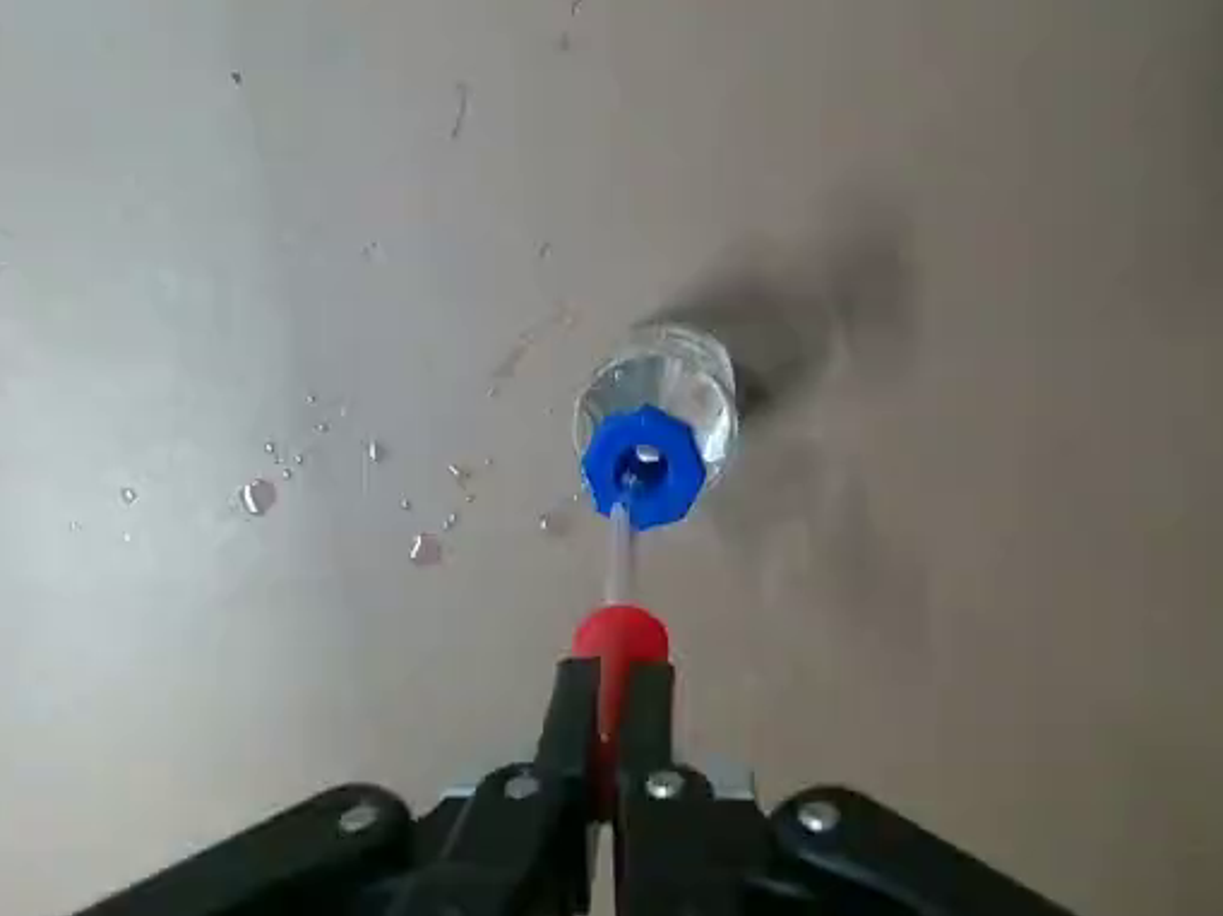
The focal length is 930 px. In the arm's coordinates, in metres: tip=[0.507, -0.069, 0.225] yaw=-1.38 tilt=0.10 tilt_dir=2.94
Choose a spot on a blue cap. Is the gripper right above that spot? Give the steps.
Blue cap: at (642, 465)
Going straight down, the gripper lands at: (658, 486)
Offset right in the picture ≈ -0.005 m
Offset up in the picture ≈ 0.004 m
Picture right, in the arm's axes = (cos(yaw), sin(yaw)) = (cos(-1.38), sin(-1.38)) = (0.190, -0.982)
Picture up, in the arm's axes = (-sin(yaw), cos(yaw)) = (0.982, 0.190)
Move = offset right × picture right + offset up × picture up = -0.005 × (0.190, -0.982) + 0.004 × (0.982, 0.190) = (0.003, 0.006) m
Target = tip + move = (0.507, -0.069) + (0.003, 0.006) = (0.510, -0.063) m
Length of the move = √(0.003² + 0.006²) = 0.007 m
Lined up (within 0.02 m)? 0.007 < 0.02, so yes
